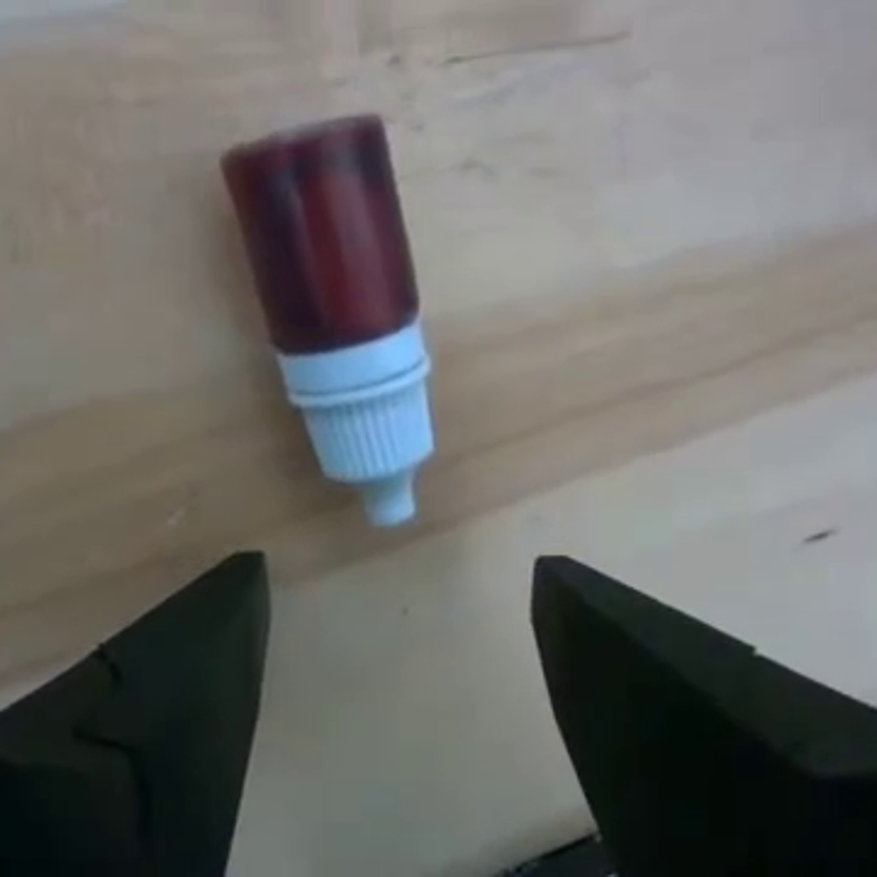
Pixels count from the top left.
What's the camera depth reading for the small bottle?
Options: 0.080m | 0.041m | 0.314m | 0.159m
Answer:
0.080m
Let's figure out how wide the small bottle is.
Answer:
0.017m
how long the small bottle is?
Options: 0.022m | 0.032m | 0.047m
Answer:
0.047m
